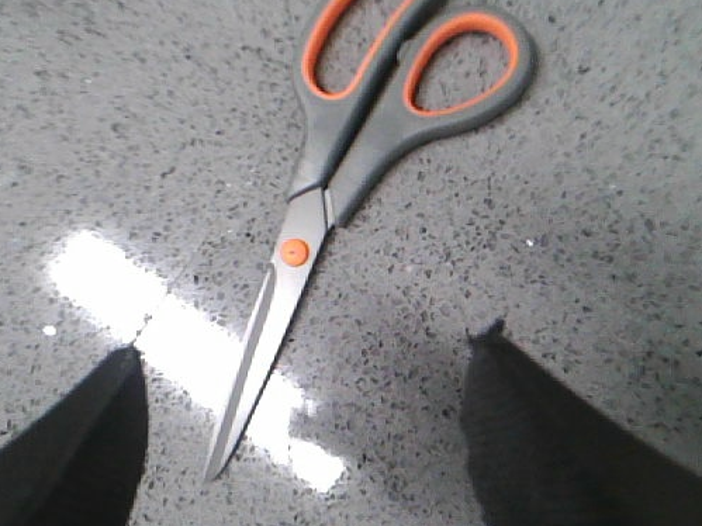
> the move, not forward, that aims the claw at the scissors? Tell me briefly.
I'd say 2 cm to the right and 1 cm up.
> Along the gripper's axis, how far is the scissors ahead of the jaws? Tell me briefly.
Roughly 14 cm ahead of the tips.
